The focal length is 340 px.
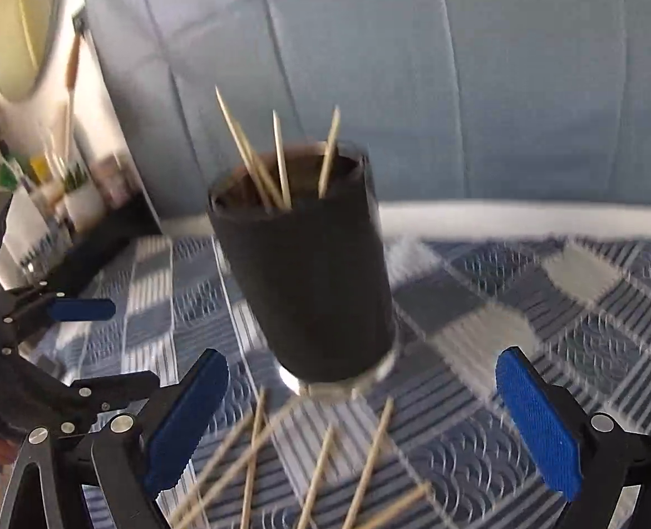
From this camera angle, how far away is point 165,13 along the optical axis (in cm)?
36.7

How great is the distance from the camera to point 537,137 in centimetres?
32.5

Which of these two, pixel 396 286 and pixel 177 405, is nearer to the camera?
pixel 177 405

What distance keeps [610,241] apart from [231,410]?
0.43 meters

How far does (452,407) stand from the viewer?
22.3 centimetres

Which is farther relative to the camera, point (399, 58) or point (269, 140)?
point (269, 140)

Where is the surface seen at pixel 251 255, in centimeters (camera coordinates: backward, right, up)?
(-18.8, -4.1, 0.5)

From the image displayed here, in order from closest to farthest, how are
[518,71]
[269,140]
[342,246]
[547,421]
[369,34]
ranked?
[547,421] < [342,246] < [518,71] < [369,34] < [269,140]

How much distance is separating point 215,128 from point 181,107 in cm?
7.6

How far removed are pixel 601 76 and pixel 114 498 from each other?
0.47 m

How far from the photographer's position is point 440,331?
0.28m

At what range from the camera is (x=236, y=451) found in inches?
9.15

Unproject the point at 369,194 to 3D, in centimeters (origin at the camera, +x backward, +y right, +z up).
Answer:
(-19.4, 2.5, 4.1)

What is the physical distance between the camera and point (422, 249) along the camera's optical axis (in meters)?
0.38

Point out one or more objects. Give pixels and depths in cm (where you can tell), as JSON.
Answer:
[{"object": "grey-blue padded backrest", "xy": [526, 54], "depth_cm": 27.1}, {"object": "cluttered shelf", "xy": [63, 199]}]

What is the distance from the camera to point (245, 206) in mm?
238

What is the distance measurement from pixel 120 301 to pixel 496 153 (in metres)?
0.55

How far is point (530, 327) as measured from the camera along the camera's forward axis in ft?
0.83
